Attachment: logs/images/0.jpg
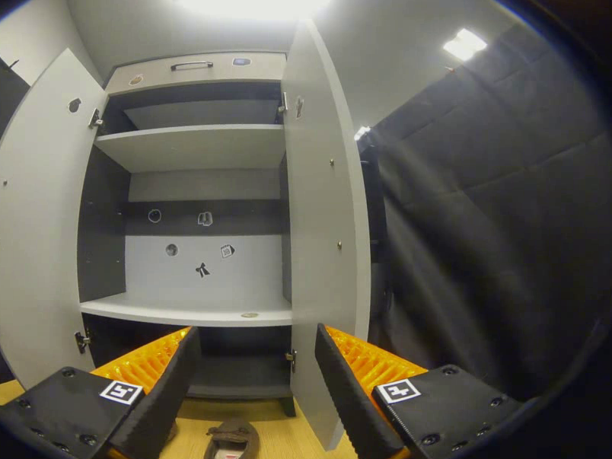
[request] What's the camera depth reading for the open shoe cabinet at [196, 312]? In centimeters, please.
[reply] about 46.7 cm
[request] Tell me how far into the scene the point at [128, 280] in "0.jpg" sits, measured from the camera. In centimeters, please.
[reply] about 58.6 cm
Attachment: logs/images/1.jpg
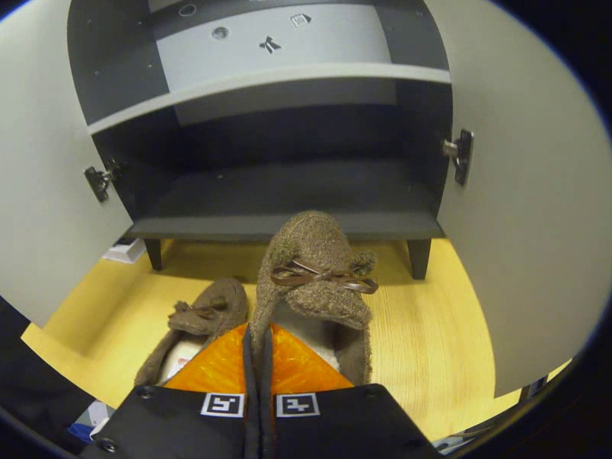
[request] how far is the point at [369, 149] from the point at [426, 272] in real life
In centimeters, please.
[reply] about 29.4 cm
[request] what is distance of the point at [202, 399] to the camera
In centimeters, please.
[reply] about 5.7 cm
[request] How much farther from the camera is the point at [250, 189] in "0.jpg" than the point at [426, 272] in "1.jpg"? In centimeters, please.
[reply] 38.2 cm
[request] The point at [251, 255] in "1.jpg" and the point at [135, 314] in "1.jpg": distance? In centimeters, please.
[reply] about 22.3 cm
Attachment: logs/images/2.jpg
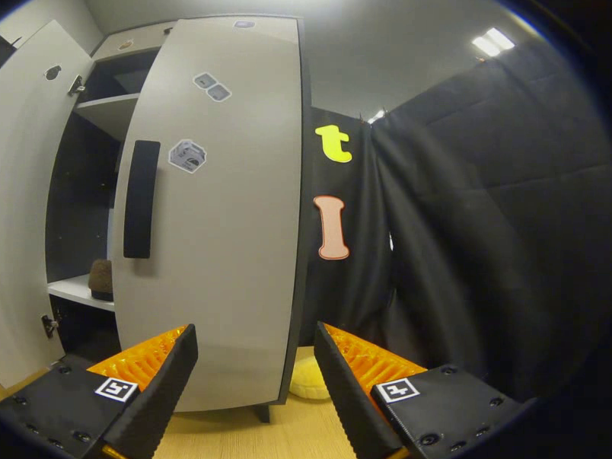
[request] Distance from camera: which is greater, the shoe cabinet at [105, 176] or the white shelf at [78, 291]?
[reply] the shoe cabinet
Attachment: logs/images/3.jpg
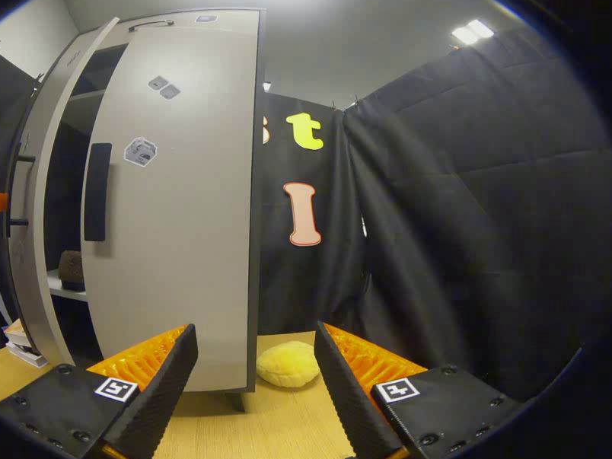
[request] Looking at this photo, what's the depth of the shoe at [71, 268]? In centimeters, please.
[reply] about 30.1 cm
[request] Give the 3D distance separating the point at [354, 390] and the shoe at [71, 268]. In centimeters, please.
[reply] about 51.6 cm
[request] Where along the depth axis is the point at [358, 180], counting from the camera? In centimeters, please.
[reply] about 132.5 cm
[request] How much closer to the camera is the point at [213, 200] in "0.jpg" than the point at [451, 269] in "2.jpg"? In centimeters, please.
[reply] 16.0 cm
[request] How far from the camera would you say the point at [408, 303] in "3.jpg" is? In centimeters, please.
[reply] about 97.1 cm
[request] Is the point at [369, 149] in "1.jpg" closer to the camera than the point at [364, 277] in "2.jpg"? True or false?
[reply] true
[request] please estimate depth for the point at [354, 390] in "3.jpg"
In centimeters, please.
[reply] about 7.8 cm
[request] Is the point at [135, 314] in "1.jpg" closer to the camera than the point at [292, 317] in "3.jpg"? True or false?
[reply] true
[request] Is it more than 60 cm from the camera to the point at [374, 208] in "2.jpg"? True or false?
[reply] true
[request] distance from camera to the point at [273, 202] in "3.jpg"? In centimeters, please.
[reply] about 113.3 cm
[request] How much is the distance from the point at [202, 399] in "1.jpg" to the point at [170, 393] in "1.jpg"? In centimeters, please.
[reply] about 1.2 cm
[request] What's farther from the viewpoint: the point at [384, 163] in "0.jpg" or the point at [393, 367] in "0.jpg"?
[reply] the point at [384, 163] in "0.jpg"
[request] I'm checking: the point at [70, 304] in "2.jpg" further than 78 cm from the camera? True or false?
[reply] false
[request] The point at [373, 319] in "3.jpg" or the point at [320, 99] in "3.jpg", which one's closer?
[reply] the point at [373, 319] in "3.jpg"
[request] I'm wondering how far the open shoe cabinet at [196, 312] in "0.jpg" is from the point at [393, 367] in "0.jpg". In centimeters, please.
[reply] about 48.6 cm
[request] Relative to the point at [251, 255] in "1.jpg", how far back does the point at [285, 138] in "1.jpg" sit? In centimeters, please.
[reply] about 8.0 cm
